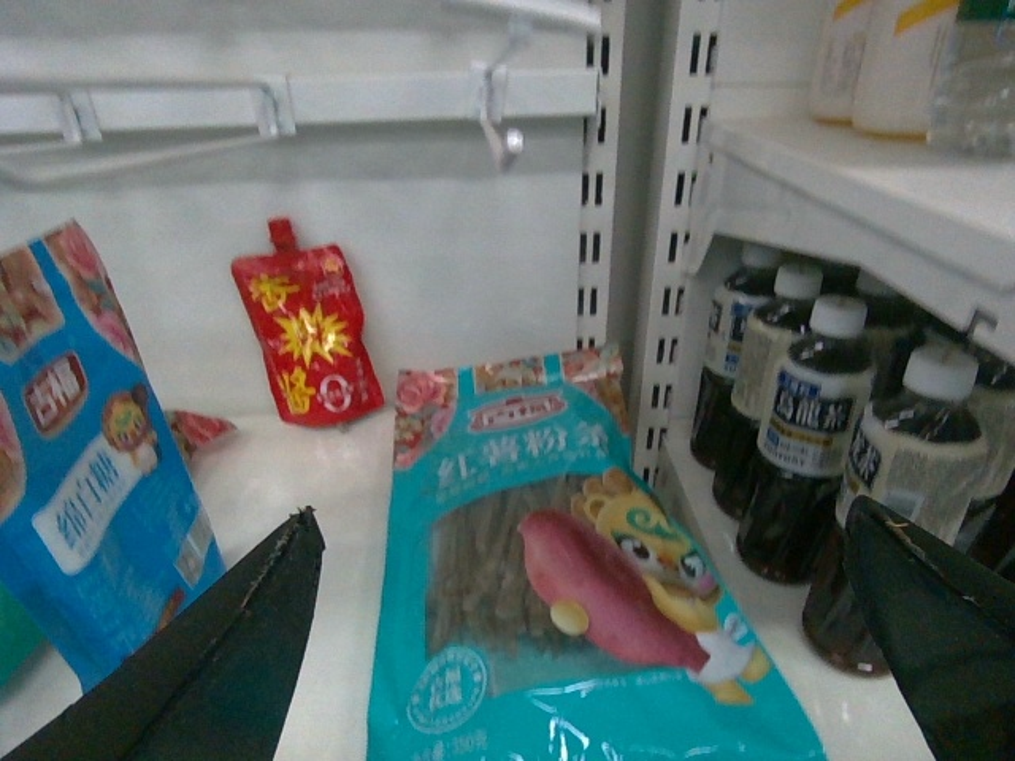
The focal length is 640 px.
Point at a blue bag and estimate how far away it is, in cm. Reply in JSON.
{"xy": [86, 478], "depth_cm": 28.6}
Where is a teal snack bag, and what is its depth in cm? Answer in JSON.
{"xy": [557, 588], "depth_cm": 33.7}
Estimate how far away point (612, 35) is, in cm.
46.8
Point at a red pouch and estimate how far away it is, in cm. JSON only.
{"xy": [310, 325], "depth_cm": 52.8}
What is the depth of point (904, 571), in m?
0.086
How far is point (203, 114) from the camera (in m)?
0.431
